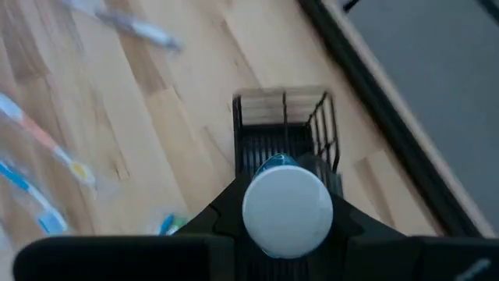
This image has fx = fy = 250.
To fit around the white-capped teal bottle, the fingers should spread 0.9 inches.
